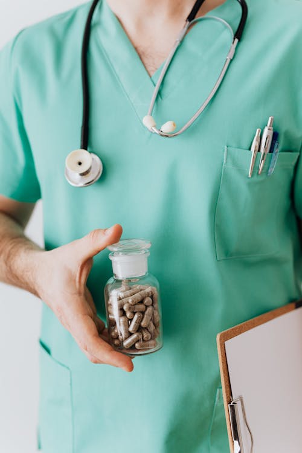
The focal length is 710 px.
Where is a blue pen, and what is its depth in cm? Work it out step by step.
Position in the image: (273, 153)
Endpoints: (269, 176), (276, 131)
Span in the image = √((276 − 269)² + (176 − 131)²) = 46 px
Physical span ≈ 6.5 cm
Distance from the camera = focal length × physical span ÷ span in the image = 710 × 6.5 ÷ 46 = 100.3 cm
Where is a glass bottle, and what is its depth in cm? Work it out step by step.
Position in the image: (132, 299)
Endpoints: (128, 239), (137, 355)
Span in the image = √((137 − 128)² + (355 − 239)²) = 116 px
Physical span ≈ 15.8 cm
Distance from the camera = focal length × physical span ÷ span in the image = 710 × 15.8 ÷ 116 = 96.7 cm
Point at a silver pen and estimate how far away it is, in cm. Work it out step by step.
Position in the image: (266, 142)
Endpoints: (259, 174), (271, 116)
Span in the image = √((271 − 259)² + (174 − 116)²) = 59 px
Physical span ≈ 8.4 cm
Distance from the camera = focal length × physical span ÷ span in the image = 710 × 8.4 ÷ 59 = 101.1 cm
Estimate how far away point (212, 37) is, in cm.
105.9
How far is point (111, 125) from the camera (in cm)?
105.4
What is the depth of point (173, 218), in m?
1.042
